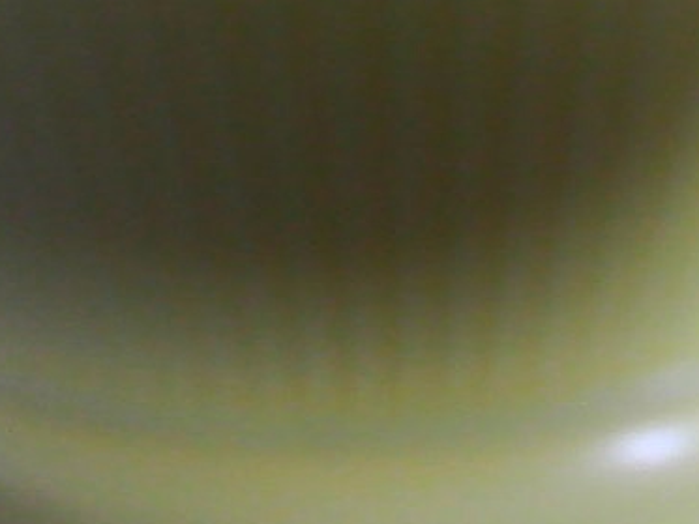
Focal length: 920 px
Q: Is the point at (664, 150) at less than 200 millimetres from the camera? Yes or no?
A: Yes.
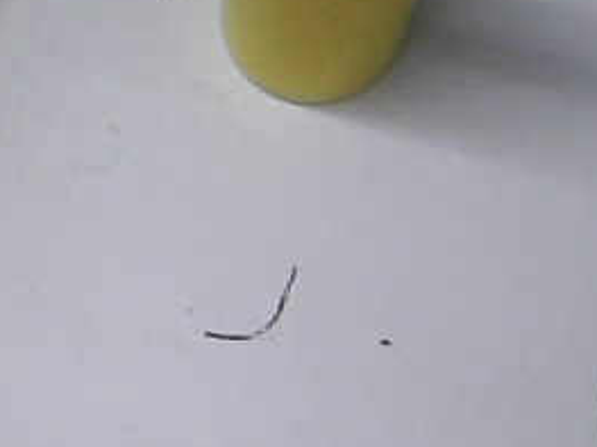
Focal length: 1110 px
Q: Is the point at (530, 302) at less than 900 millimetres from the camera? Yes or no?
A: Yes.
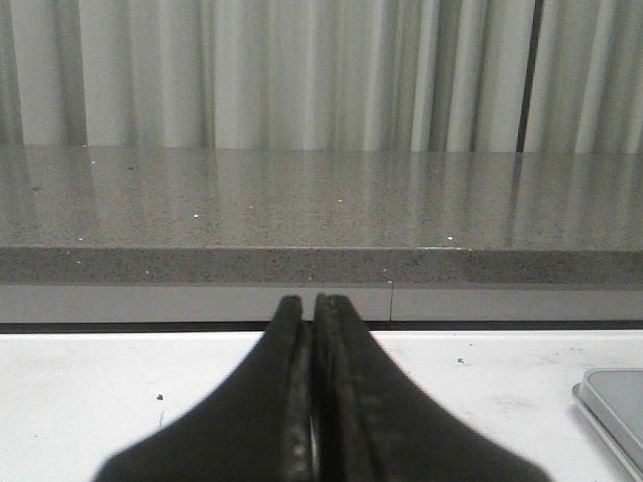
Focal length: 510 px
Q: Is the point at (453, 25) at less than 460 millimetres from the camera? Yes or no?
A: No.
